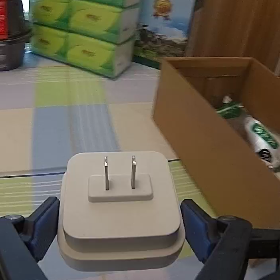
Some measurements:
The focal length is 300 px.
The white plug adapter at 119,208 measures 53 mm across.
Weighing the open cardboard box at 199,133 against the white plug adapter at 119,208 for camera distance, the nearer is the white plug adapter.
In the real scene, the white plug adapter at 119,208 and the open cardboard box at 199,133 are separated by 307 mm, point to point.
